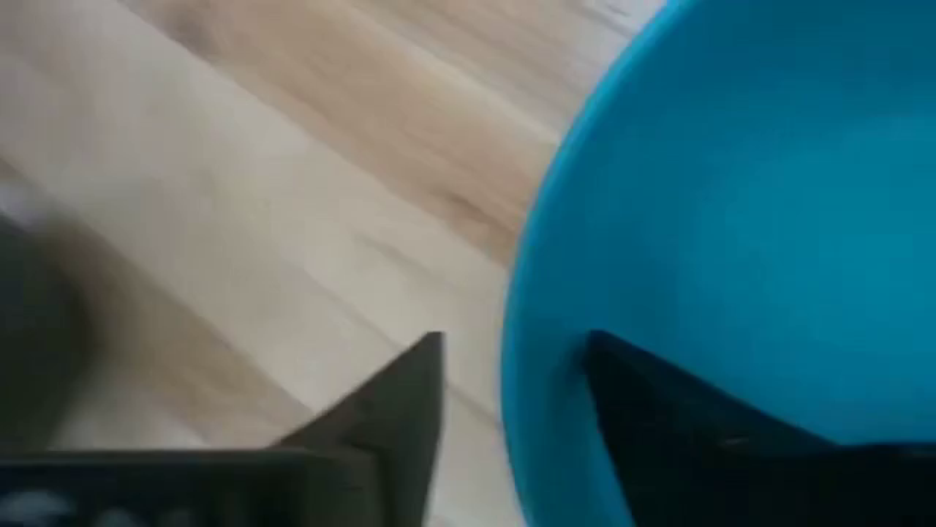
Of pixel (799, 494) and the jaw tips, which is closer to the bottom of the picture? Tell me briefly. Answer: Pixel (799, 494) is closer to the bottom edge than the jaw tips.
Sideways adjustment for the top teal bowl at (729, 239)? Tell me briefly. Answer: 5.3 cm right, more or less.
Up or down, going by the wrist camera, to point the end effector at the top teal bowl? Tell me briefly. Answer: Go up to aim at the top teal bowl.
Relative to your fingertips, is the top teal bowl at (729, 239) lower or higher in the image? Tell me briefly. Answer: The top teal bowl at (729, 239) is higher in the image.
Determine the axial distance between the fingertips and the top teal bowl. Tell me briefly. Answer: 1.6 cm more.
